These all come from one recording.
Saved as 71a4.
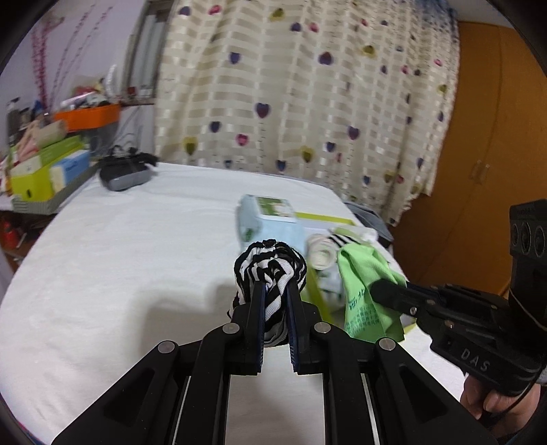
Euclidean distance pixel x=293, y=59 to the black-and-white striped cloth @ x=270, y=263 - 761 millimetres
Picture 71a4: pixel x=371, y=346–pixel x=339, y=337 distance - 15 millimetres
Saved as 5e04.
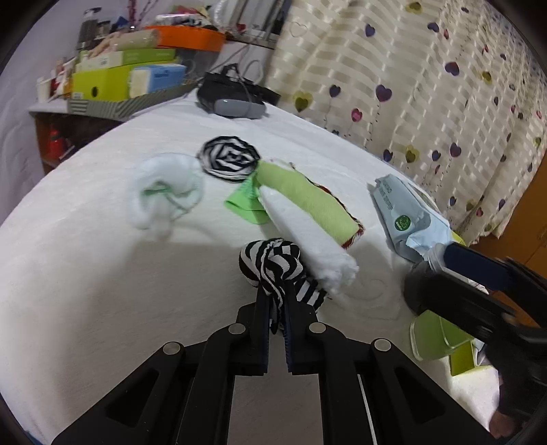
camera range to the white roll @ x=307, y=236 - 144 millimetres
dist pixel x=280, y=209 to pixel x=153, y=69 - 421 millimetres
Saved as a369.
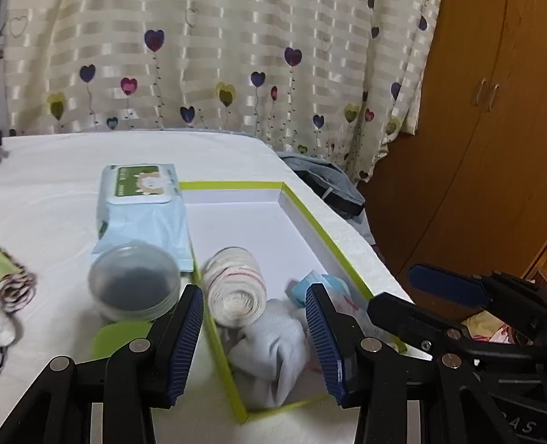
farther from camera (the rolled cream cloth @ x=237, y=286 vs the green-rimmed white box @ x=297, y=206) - the green-rimmed white box
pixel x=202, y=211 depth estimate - 353 millimetres
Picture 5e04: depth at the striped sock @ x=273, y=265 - 123 millimetres
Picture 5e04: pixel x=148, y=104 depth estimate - 326 millimetres
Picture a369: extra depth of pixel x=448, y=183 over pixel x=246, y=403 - 678 millimetres
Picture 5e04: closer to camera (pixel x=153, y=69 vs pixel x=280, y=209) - pixel x=280, y=209
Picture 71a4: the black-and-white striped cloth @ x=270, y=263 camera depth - 126 millimetres
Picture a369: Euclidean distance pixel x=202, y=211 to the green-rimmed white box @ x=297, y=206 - 125 millimetres
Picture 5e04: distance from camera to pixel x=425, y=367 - 136 millimetres
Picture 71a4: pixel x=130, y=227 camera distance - 324 millimetres
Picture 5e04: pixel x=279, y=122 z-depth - 431 millimetres
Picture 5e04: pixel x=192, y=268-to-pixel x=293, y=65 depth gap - 337 millimetres
